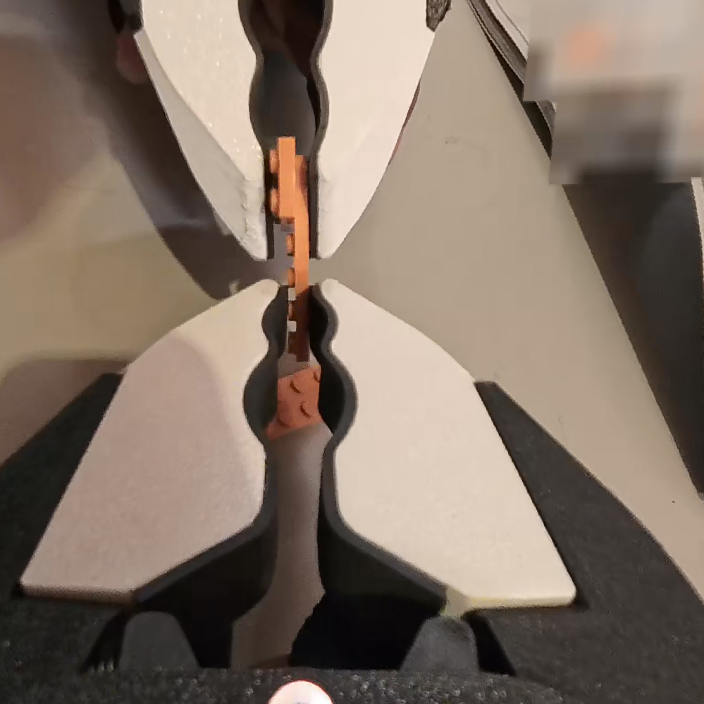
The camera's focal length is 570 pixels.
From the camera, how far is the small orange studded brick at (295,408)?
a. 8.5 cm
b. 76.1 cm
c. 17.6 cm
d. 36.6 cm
c. 17.6 cm
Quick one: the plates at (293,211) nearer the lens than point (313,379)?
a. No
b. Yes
b. Yes
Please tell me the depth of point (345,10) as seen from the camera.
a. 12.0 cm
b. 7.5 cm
a. 12.0 cm
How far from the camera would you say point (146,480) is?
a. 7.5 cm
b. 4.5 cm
a. 7.5 cm
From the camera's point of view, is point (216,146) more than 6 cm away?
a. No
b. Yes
b. Yes
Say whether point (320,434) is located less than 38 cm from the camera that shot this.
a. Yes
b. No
a. Yes
